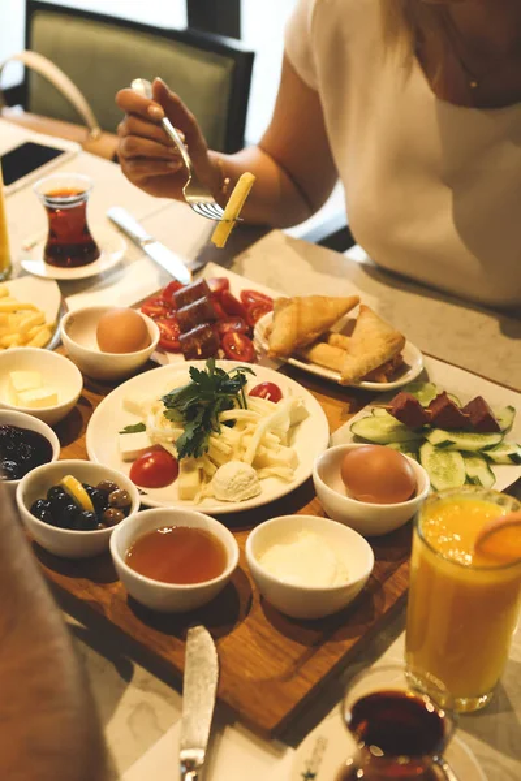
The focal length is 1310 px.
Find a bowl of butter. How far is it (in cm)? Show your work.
Position in the image: (308, 564)
Edge pixels: (246, 553), (369, 575)
Size in pixels = sqrt((369 - 246)**2 + (575 - 553)**2) = 125 px
Physical size ~ 9.2 cm
Distance = focal length * physical size / size in pixels = 1310 * 9.2 / 125 = 96.4 cm
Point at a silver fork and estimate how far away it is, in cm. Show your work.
Position in the image: (193, 182)
Edge pixels: (140, 78), (216, 220)
Size in pixels = sqrt((216 - 140)**2 + (220 - 78)**2) = 161 px
Physical size ~ 14.9 cm
Distance = focal length * physical size / size in pixels = 1310 * 14.9 / 161 = 121.2 cm
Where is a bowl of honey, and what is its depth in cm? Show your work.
Position in the image: (173, 559)
Edge pixels: (111, 552), (237, 562)
Size in pixels = sqrt((237 - 111)**2 + (562 - 552)**2) = 126 px
Physical size ~ 9.4 cm
Distance = focal length * physical size / size in pixels = 1310 * 9.4 / 126 = 97.7 cm
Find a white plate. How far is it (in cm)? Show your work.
Position in the image: (180, 374)
Edge pixels: (89, 426), (326, 444)
Size in pixels = sqrt((326 - 89)**2 + (444 - 426)**2) = 238 px
Physical size ~ 20.6 cm
Distance = focal length * physical size / size in pixels = 1310 * 20.6 / 238 = 113.4 cm
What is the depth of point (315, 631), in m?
0.956
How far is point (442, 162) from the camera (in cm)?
131.7
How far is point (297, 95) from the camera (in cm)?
147.2
